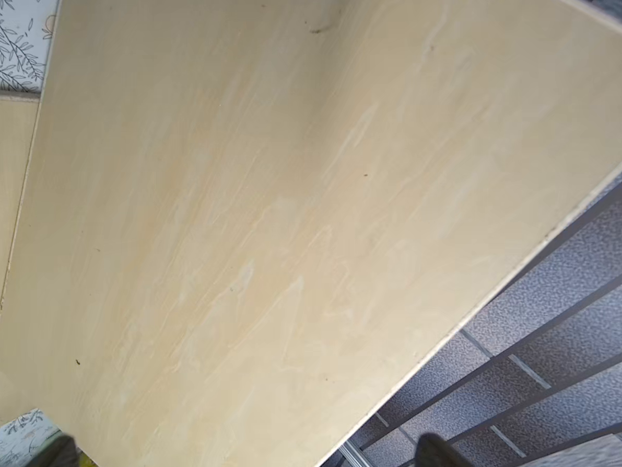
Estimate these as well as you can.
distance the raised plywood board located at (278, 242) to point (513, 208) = 109 mm
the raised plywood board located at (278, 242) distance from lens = 202 mm
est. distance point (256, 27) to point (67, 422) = 368 mm
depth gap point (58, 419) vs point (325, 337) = 96 mm
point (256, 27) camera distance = 179 mm
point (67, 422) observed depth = 303 mm
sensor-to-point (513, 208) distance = 171 mm
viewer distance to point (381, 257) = 190 mm
